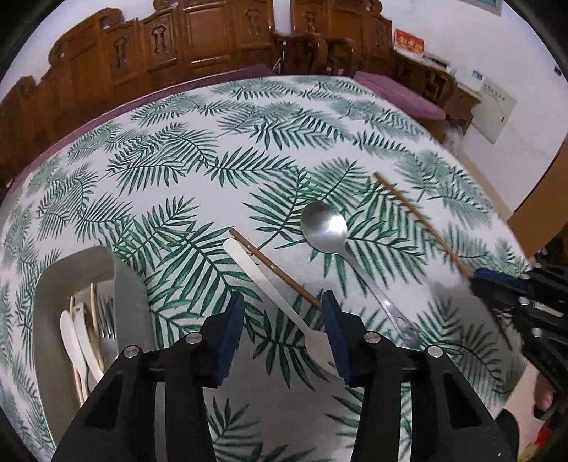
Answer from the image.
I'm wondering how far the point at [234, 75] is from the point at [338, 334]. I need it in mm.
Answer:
1110
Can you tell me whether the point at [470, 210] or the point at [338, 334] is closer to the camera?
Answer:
point at [338, 334]
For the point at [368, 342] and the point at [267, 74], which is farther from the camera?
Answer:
point at [267, 74]
